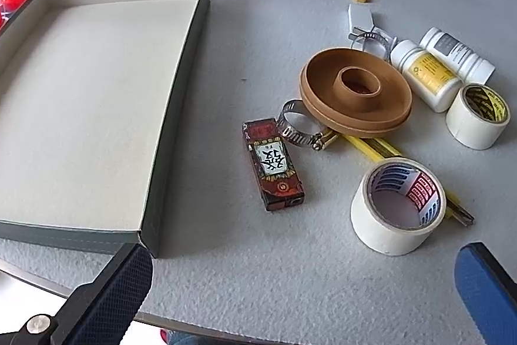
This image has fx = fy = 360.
If the camera had to dodge the brown disc near (352,90), which way should it dodge, left or right?
left
To reach the brown disc near (352,90) from the image centre, should the gripper move towards or away from the image's left edge?
away from
